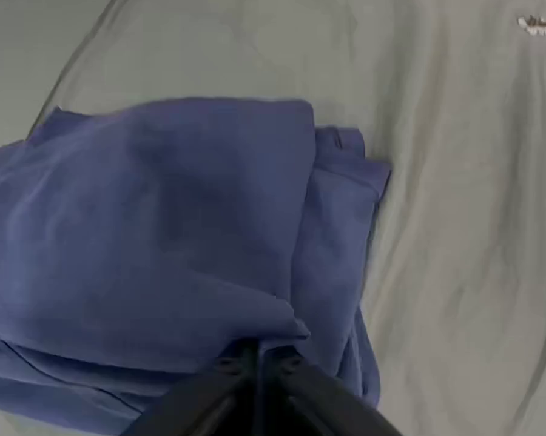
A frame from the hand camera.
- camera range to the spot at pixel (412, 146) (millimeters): 178
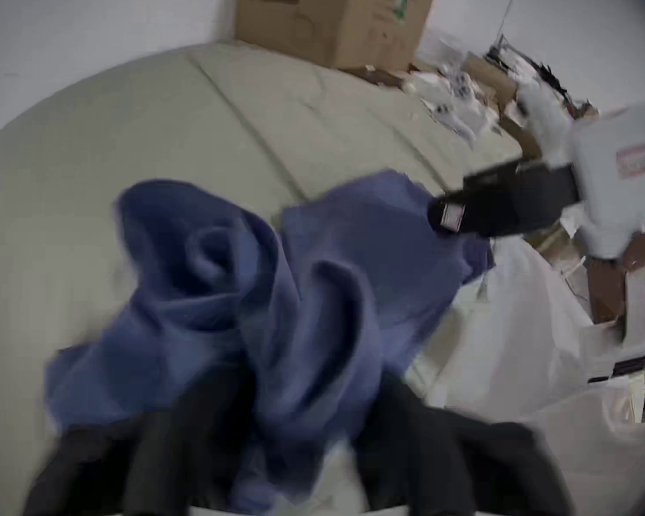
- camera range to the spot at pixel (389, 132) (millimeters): 359
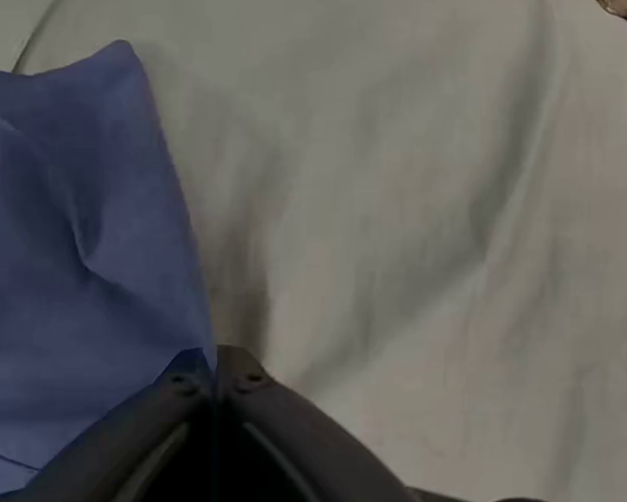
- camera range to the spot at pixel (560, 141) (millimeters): 208
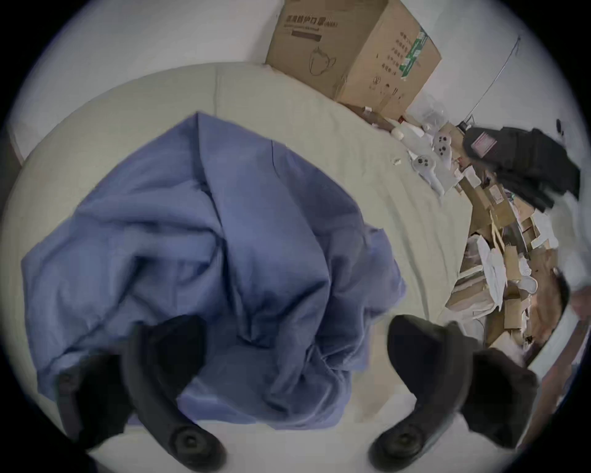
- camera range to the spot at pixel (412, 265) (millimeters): 214
